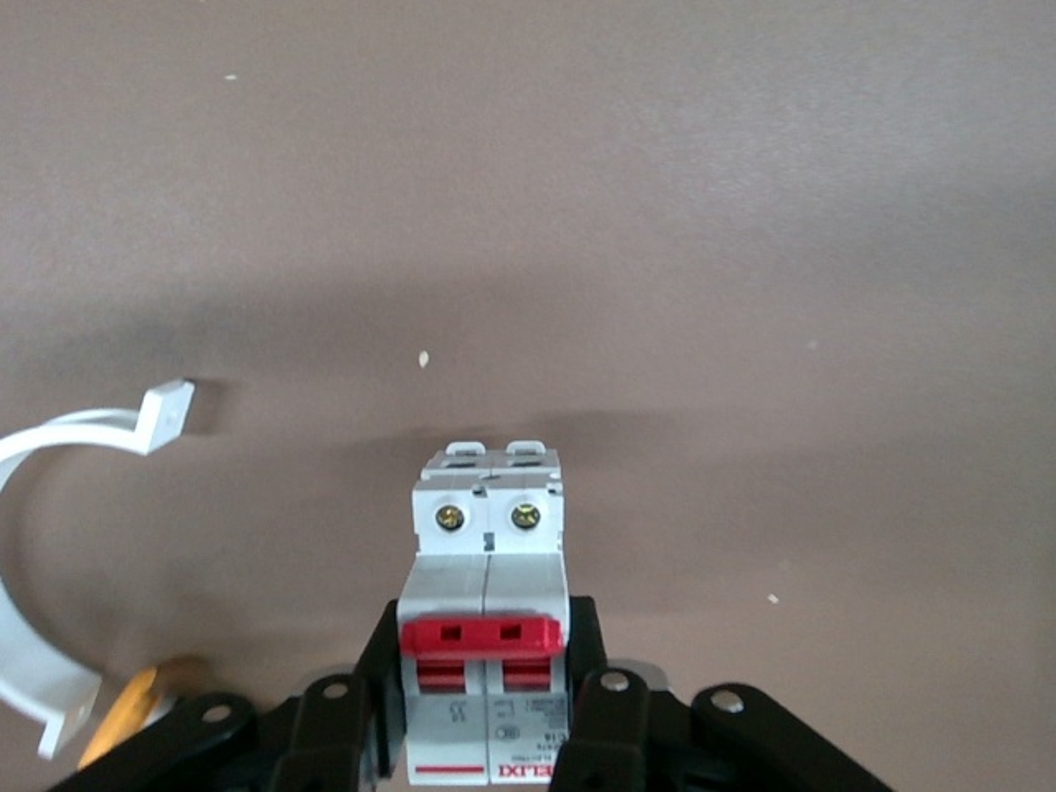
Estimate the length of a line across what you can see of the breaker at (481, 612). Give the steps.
Real span ~ 3.5 cm
Edges: (398, 612), (568, 612)
Span in the image = 568 - 398 = 170 px
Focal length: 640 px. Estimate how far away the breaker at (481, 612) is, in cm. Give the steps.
Depth = focal length * real span / span in the image = 640 * 3.5 / 170 = 13.2 cm
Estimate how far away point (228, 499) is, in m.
0.233
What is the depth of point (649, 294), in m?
0.214
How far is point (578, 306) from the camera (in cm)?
21.5
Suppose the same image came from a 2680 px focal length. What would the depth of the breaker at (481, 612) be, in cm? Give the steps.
Depth = focal length * real span / span in the image = 2680 * 3.5 / 170 = 55.2 cm
